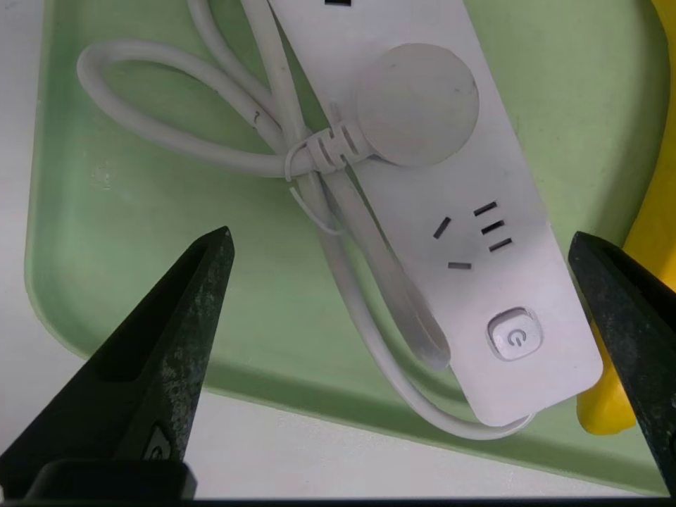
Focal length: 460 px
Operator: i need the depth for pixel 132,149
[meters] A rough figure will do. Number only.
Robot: 0.17
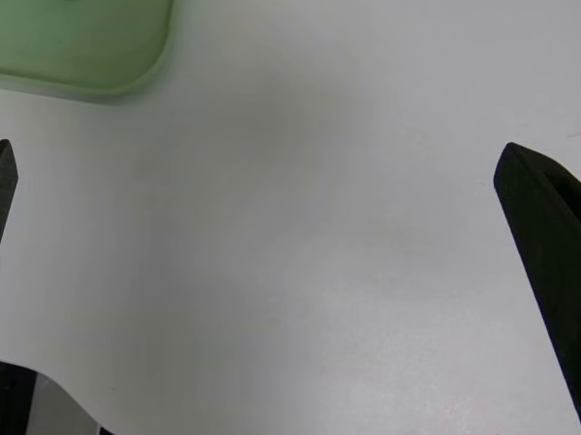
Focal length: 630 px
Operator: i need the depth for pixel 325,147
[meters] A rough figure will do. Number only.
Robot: 0.31
